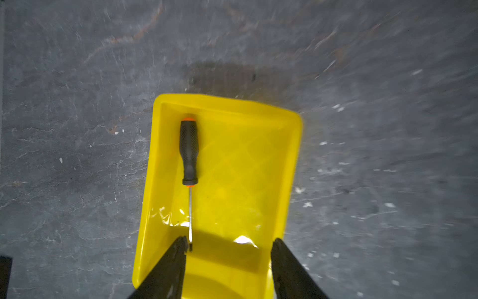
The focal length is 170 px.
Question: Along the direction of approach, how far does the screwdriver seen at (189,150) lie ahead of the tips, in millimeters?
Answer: about 154 millimeters

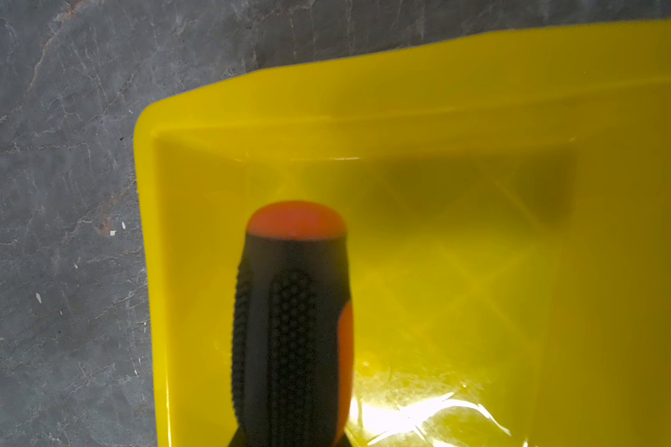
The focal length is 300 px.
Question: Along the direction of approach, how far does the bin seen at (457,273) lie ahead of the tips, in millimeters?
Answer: about 66 millimeters

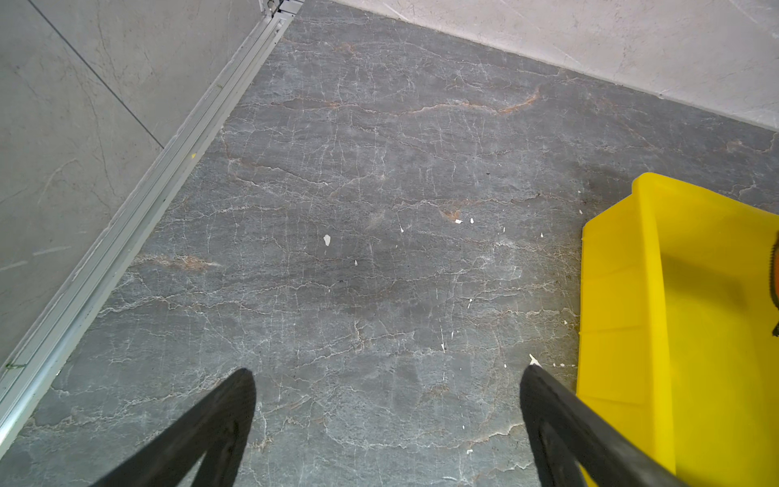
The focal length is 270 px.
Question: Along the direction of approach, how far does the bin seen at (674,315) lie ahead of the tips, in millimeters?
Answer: about 131 millimeters

